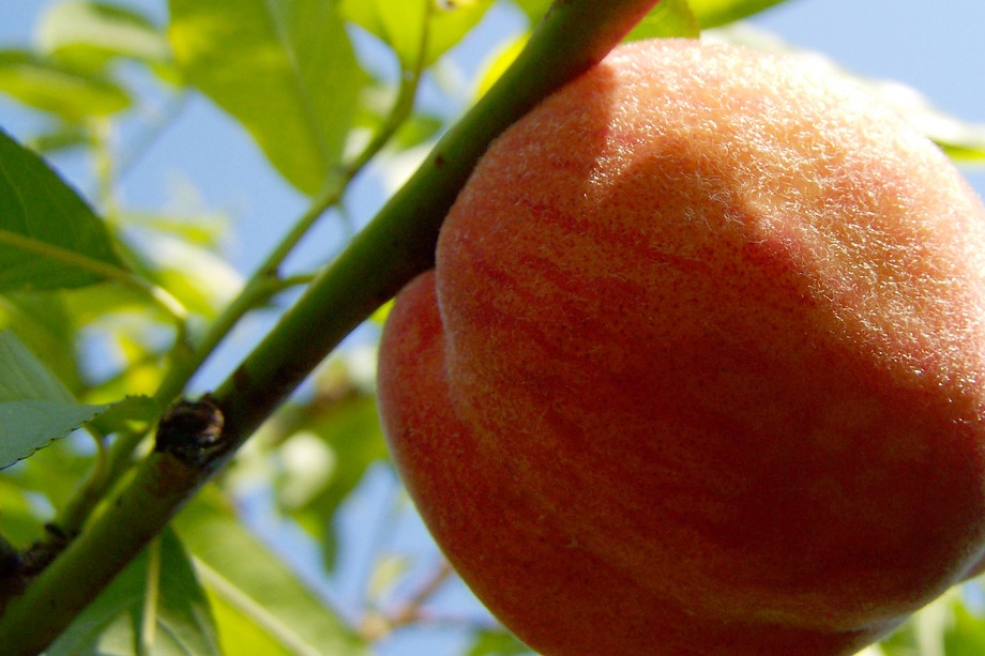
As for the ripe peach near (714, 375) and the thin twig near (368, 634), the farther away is the thin twig.
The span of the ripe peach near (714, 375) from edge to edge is 2.6 inches.
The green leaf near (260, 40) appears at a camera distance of 9.1 inches.
